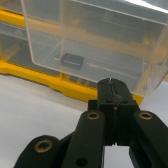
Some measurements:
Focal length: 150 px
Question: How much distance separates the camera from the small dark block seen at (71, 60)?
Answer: Estimated at 5.6 inches.

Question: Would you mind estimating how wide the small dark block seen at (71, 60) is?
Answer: About 0.7 inches, judging by the image.

